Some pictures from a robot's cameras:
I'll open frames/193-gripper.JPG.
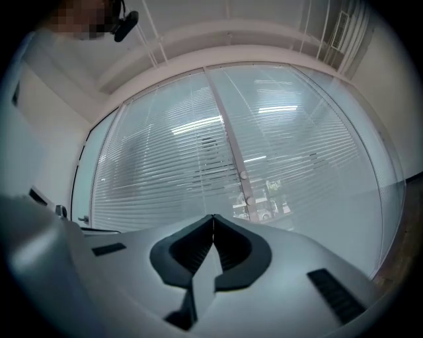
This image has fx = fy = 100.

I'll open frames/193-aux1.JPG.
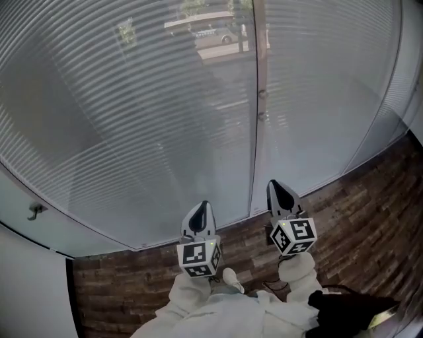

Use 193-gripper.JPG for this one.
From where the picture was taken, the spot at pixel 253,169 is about 0.396 m away.
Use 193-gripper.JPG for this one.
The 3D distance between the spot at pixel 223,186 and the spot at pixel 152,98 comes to 1.089 m.
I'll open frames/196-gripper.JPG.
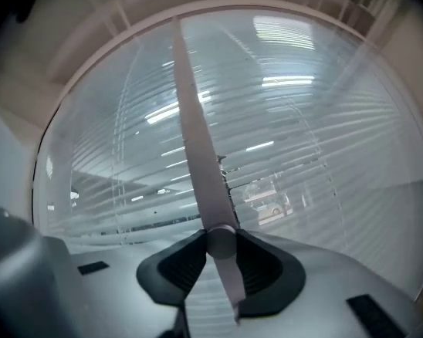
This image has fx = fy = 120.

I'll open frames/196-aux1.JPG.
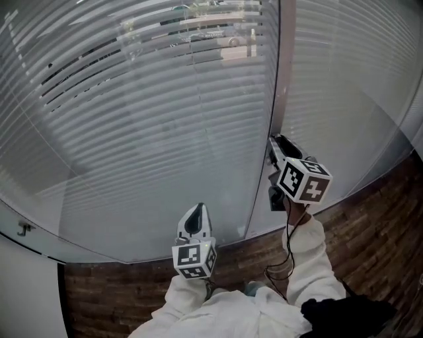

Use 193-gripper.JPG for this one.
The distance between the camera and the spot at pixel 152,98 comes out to 0.802 m.
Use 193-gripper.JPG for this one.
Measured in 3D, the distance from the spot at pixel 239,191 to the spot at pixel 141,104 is 1.214 m.
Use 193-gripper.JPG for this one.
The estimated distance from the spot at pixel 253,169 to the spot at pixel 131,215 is 0.652 m.
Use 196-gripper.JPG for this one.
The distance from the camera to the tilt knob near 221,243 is 0.102 m.
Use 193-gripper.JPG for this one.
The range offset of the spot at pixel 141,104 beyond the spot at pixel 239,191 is 0.431 m.
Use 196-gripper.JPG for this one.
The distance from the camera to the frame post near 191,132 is 0.143 m.
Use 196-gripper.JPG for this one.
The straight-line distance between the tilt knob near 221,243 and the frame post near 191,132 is 0.130 m.
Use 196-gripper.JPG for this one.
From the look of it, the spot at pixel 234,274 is 0.103 m from the camera.
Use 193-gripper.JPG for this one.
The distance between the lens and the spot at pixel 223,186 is 0.400 m.
